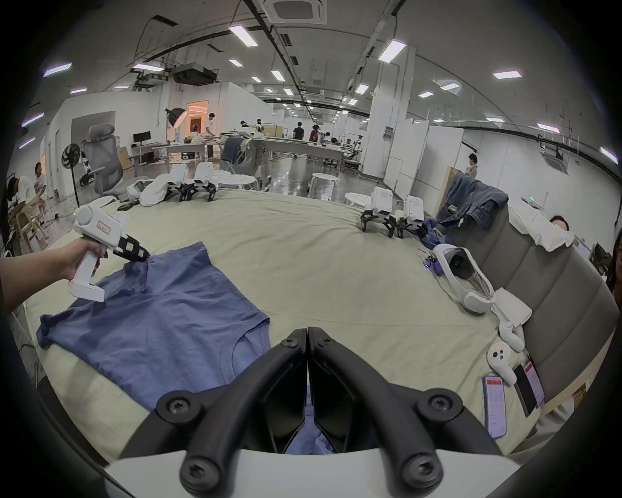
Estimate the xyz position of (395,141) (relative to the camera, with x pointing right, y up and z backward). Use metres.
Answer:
(2.392, 3.048, -4.295)

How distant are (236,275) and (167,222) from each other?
0.429 m

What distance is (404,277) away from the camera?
1.636 ft

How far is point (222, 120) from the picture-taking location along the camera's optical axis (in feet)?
16.478

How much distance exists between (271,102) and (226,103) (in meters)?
1.739

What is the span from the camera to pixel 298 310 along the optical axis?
0.351 metres

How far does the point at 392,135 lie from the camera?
15.184 feet

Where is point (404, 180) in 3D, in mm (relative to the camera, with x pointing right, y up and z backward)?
(2020, 1494, -3507)

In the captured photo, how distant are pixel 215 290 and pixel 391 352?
37.2cm

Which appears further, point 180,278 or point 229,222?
point 229,222

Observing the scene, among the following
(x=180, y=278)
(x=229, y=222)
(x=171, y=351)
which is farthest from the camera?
(x=229, y=222)

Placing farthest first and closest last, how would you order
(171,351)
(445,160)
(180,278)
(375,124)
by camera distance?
(375,124)
(445,160)
(180,278)
(171,351)

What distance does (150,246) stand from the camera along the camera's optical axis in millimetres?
421

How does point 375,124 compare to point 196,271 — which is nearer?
point 196,271

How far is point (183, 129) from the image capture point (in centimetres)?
480.2

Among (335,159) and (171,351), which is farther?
(335,159)

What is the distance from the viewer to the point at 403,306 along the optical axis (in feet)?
1.308

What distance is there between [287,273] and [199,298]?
21.1cm

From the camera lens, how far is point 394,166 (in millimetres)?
4205

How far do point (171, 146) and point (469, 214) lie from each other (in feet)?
10.633

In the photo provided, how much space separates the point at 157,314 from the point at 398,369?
46.2cm

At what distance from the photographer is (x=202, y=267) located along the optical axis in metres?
0.394

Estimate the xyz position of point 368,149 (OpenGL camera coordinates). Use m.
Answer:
(1.795, 3.132, -5.066)
